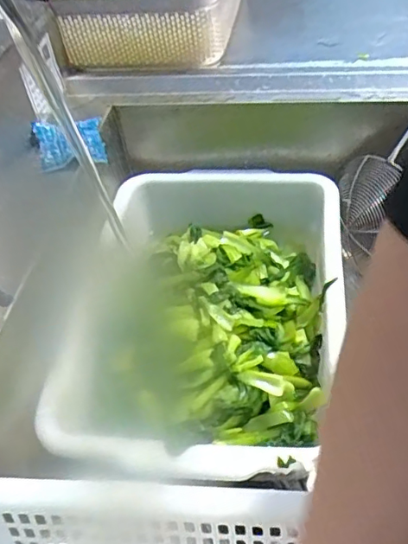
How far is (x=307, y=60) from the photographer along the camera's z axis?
0.822 meters

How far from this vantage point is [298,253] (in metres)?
0.799

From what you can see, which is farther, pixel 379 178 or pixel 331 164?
pixel 331 164

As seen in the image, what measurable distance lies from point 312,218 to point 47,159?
0.367 metres

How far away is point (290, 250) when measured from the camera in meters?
0.805

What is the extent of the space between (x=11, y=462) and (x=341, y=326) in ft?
1.206

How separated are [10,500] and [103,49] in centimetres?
67.9

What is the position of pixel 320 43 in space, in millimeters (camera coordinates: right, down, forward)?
(187, -364, 869)

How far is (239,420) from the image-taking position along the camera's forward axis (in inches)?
22.22

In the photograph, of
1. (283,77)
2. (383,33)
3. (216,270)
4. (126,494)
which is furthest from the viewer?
(383,33)

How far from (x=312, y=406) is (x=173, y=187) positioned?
1.307 feet

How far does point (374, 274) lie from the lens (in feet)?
0.905

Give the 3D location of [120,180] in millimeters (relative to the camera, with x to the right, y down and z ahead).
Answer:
(-121, -135, 834)

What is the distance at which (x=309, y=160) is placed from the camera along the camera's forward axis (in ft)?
2.688

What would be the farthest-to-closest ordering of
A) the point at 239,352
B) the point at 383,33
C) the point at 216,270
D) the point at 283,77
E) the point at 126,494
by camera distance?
1. the point at 383,33
2. the point at 283,77
3. the point at 216,270
4. the point at 239,352
5. the point at 126,494

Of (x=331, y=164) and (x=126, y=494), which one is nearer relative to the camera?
(x=126, y=494)

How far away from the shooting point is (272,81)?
0.771 metres

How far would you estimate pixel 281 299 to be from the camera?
658mm

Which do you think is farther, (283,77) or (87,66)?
(87,66)

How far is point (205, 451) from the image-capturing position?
50.7 centimetres

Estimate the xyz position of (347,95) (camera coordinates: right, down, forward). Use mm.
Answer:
(194, -238, 729)

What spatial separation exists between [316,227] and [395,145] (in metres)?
0.163

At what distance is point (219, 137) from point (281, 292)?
0.285m
